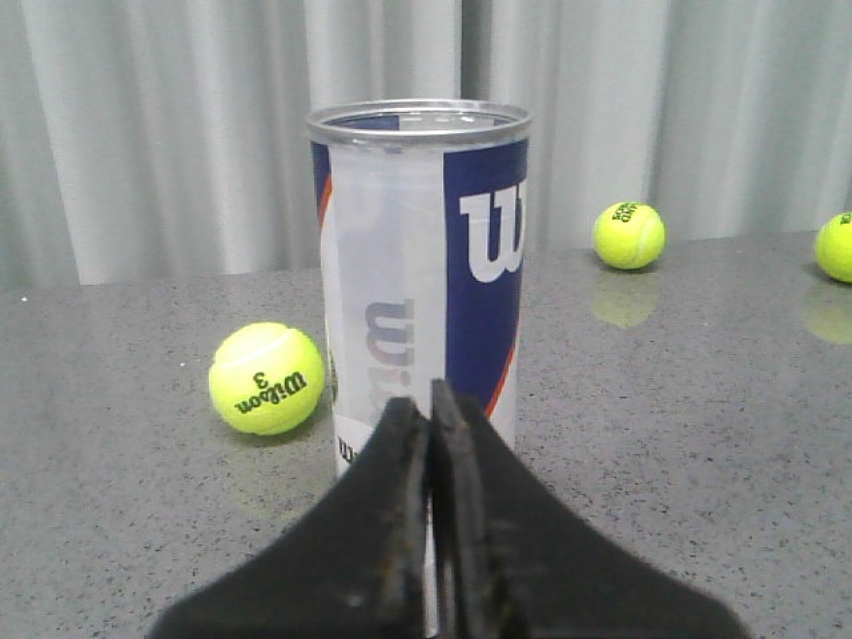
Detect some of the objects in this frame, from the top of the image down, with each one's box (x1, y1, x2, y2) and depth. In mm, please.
- white and blue can: [308, 100, 530, 473]; 198 mm
- yellow tennis ball: [592, 201, 666, 270]; 619 mm
- yellow tennis ball: [209, 322, 325, 435]; 376 mm

